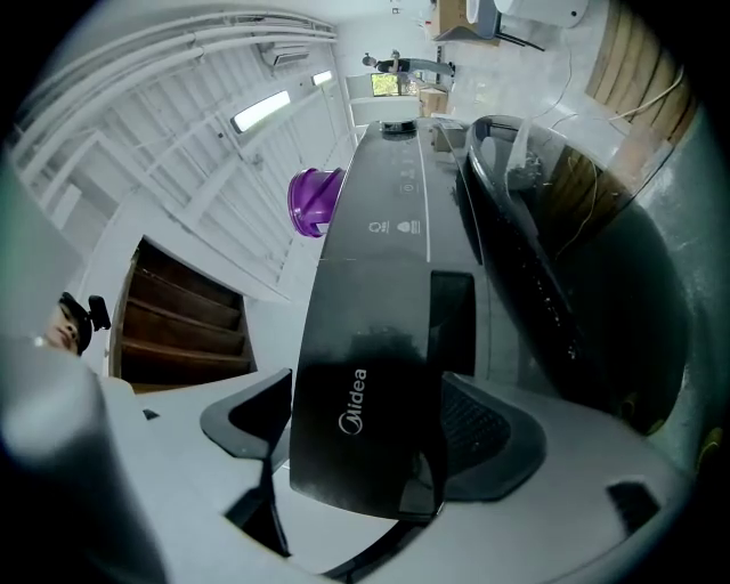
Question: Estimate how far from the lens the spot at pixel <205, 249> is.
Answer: 116.7 cm

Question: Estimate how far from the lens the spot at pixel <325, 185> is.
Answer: 31.5 cm

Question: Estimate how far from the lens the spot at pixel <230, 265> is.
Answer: 146.6 cm

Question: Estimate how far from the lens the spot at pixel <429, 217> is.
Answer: 14.0 cm

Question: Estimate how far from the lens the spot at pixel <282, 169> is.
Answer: 225.2 cm

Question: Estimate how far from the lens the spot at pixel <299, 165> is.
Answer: 264.6 cm

